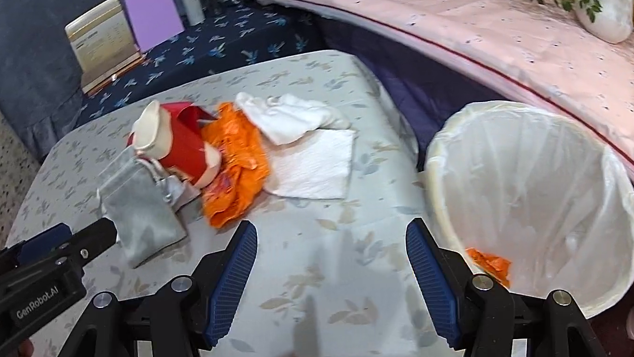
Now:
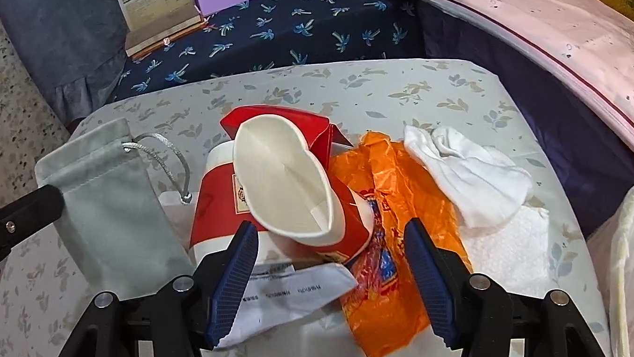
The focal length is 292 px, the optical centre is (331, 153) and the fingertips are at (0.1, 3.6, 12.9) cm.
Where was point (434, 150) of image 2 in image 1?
[255, 103]
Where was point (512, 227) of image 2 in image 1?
[320, 144]
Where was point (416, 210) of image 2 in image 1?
[248, 142]
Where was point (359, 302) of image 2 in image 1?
[214, 200]
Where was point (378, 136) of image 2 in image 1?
[225, 103]
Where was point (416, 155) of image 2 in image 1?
[239, 106]
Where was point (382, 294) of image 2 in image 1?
[226, 194]
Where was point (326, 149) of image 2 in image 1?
[196, 122]
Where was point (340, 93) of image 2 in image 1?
[225, 90]
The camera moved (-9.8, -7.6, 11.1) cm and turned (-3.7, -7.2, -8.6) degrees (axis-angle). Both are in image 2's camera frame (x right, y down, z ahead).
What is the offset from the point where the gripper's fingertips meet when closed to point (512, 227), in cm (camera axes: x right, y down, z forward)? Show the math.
Match in image 1: (320, 144)
Lens distortion: too large to triangulate
Depth ~ 16.6 cm
Right of the camera ~ 12.3 cm
Down from the camera ~ 5.0 cm
From the fingertips = (right, down, depth) - fingertips = (12.3, 5.0, 16.6) - (0.1, 3.6, 12.9) = (12.2, 1.4, 3.7) cm
Is that point where the fingertips would close? no
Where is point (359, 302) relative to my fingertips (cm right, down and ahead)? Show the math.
Match in image 1: (214, 200)
Lens distortion: too large to triangulate
Depth ~ 15.5 cm
Right of the camera ~ 1.7 cm
Down from the camera ~ 8.7 cm
From the fingertips = (right, down, depth) - fingertips = (1.7, 8.7, 15.5) - (0.1, 3.6, 12.9) = (1.6, 5.1, 2.6) cm
Is that point where the fingertips would close? no
